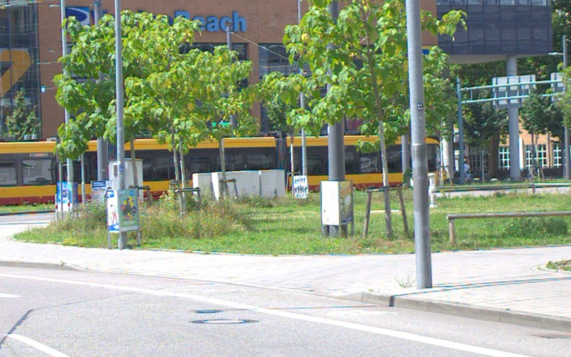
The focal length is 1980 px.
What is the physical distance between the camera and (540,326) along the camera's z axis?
69.1ft

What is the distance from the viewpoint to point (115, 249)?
140ft

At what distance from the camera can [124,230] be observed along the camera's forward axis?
41.9 m

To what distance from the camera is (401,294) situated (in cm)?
2530

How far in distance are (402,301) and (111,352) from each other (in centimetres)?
681

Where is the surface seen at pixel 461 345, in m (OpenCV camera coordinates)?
(1.68, 1.58, 18.96)

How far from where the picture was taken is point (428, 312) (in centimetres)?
2386

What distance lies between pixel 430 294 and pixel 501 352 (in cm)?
693

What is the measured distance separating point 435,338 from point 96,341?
134 inches

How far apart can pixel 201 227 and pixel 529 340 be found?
81.5 ft

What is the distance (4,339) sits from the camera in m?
20.0

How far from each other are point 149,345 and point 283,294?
8571 mm

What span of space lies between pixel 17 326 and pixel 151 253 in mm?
19243

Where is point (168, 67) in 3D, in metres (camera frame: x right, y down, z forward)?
(-2.72, -2.57, 46.05)

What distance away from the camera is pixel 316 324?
71.6ft

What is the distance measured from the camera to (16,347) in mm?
19210

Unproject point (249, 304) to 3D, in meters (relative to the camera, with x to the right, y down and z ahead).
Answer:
(-0.47, 1.63, 25.75)

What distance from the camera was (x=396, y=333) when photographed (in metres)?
20.7
